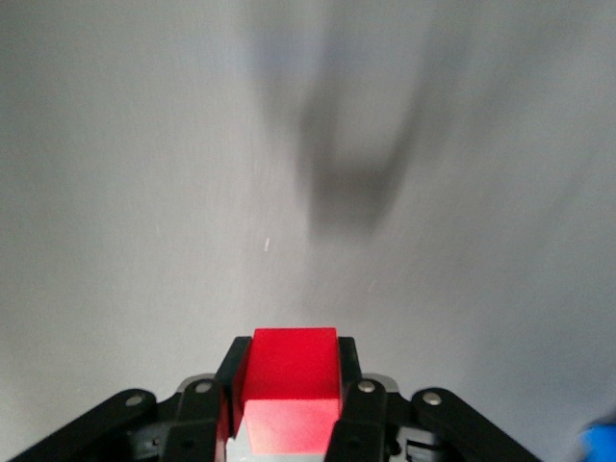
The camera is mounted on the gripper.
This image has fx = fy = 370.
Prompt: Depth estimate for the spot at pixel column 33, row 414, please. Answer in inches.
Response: 12.1

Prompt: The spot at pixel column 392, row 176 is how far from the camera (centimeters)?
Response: 18.6

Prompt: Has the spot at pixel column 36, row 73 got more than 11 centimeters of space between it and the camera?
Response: yep

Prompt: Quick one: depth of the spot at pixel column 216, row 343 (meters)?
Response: 0.255

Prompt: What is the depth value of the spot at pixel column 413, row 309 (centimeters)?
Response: 23.3

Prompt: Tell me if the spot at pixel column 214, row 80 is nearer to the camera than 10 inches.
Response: yep

